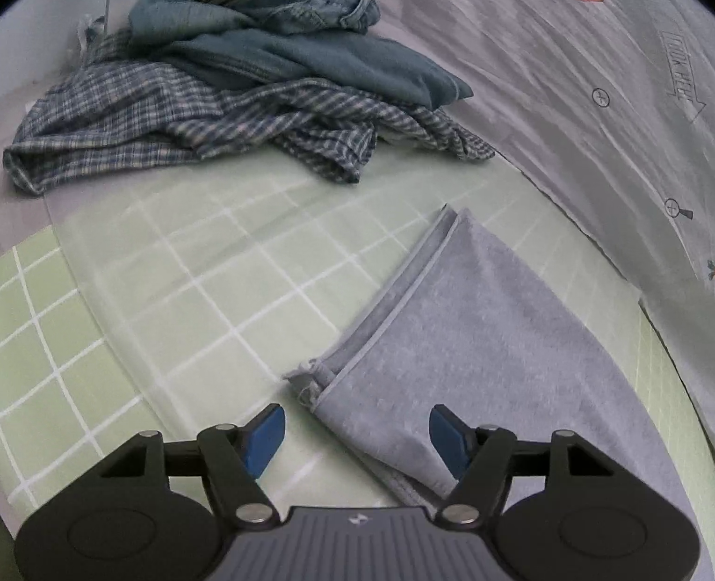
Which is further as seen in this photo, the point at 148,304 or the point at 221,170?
the point at 221,170

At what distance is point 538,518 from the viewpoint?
49mm

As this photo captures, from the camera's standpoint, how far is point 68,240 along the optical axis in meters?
0.158

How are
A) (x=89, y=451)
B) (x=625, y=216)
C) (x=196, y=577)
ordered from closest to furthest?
(x=196, y=577) < (x=89, y=451) < (x=625, y=216)

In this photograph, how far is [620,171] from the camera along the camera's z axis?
38.2 cm

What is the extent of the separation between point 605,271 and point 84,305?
58.1cm

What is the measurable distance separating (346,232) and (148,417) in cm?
17.2

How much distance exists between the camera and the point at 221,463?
0.073 metres

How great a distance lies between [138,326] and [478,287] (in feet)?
0.761

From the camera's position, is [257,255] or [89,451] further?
[257,255]

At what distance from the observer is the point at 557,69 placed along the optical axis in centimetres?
36.6

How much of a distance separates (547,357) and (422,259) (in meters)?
0.131

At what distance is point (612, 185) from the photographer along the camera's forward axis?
39.9 cm

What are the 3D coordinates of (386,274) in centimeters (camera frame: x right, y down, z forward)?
(1.9, -1.1, 23.4)

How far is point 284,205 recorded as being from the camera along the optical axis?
0.235m

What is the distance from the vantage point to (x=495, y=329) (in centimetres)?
24.3

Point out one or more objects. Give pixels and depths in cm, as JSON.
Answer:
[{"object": "white printed sheet", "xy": [614, 105], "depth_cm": 34.2}, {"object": "plaid shirt", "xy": [180, 114], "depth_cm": 20.5}, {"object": "leg cuffs", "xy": [456, 326], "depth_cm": 23.0}]

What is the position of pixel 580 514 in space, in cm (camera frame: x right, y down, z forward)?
(4.4, 4.2, 4.7)
